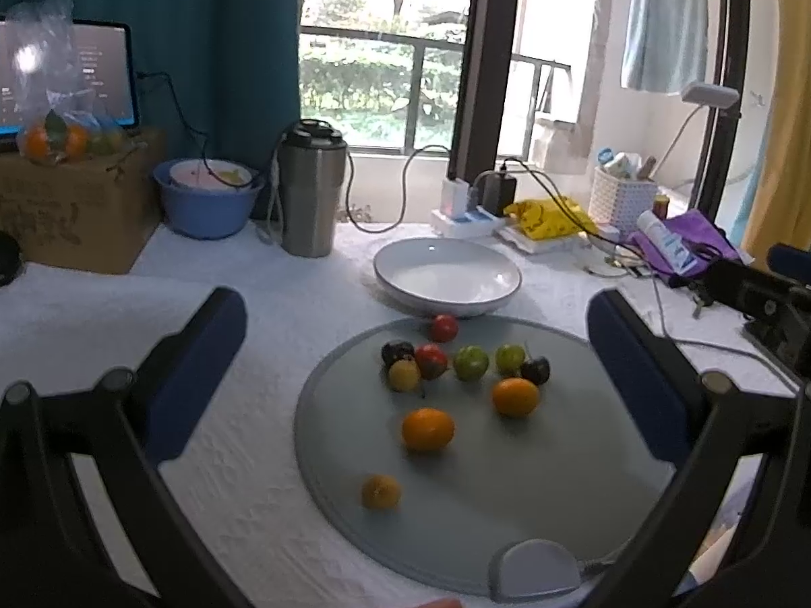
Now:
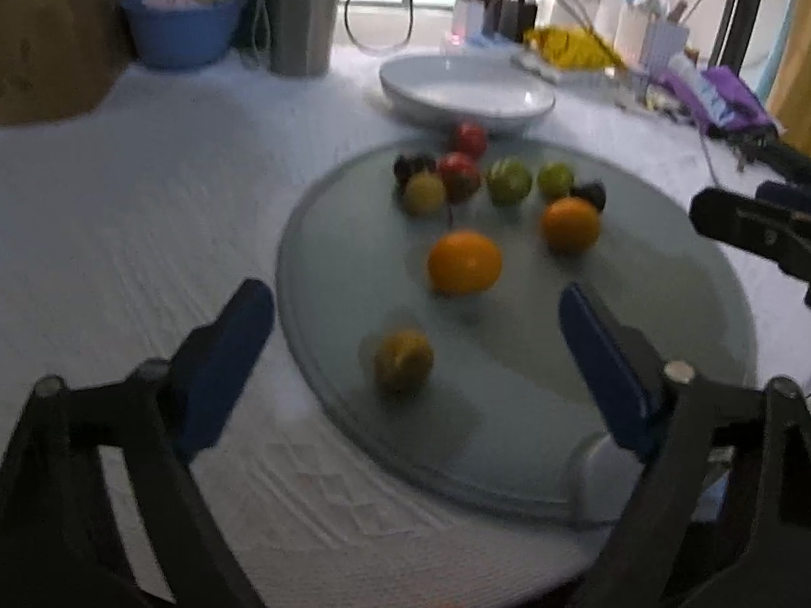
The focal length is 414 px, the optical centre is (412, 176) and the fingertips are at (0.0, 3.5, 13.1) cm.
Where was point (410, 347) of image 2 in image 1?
[385, 484]
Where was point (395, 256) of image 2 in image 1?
[380, 421]
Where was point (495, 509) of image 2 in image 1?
[438, 586]
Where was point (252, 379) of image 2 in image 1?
[277, 498]
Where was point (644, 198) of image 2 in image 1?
[589, 363]
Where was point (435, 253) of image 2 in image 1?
[406, 422]
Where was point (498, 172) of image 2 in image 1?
[462, 357]
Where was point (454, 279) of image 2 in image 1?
[418, 440]
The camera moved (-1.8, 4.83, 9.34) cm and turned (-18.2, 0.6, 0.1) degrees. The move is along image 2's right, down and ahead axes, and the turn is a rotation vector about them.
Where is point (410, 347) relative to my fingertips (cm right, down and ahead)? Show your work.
Same point in image 1: (385, 484)
Lens distortion: too large to triangulate
Depth ≈ 15.2 cm
Right of the camera ≈ -0.1 cm
Down from the camera ≈ 6.7 cm
From the fingertips = (right, down, depth) − fingertips = (-0.1, 6.7, 15.2) − (0.0, 3.5, 13.1) = (-0.1, 3.2, 2.1) cm
Between the fingers? no
